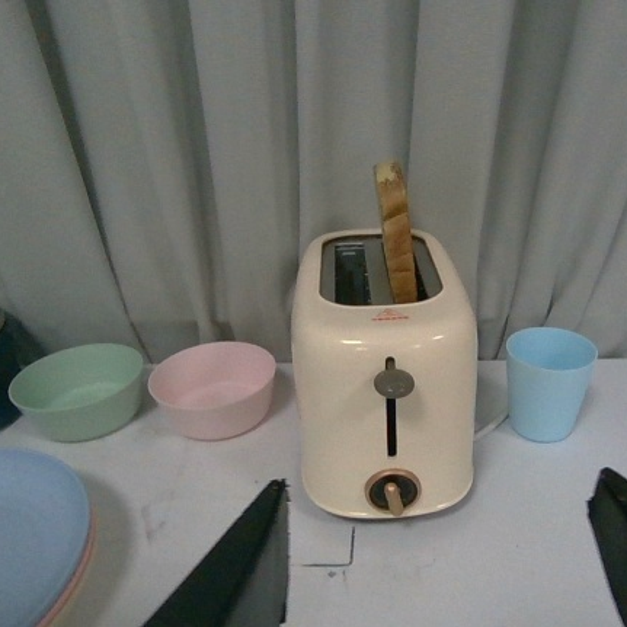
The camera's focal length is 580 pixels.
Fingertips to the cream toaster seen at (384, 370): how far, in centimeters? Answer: The gap is 25.2 cm.
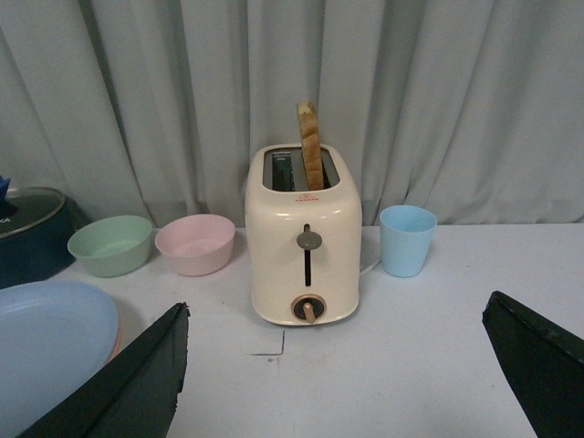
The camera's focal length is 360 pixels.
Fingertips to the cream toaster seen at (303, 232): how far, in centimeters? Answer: The gap is 25.2 cm.
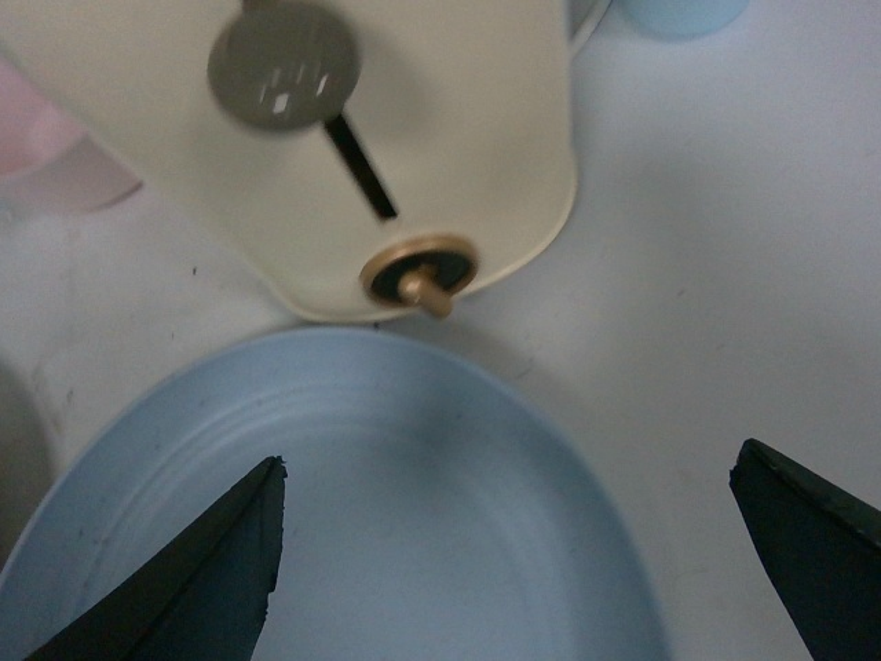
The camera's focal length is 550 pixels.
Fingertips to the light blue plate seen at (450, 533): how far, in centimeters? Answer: The gap is 9.5 cm.
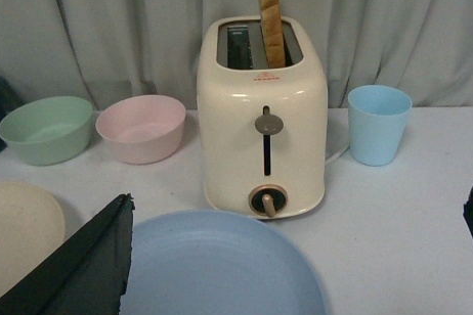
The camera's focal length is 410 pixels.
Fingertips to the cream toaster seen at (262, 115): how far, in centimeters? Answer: The gap is 25.4 cm.
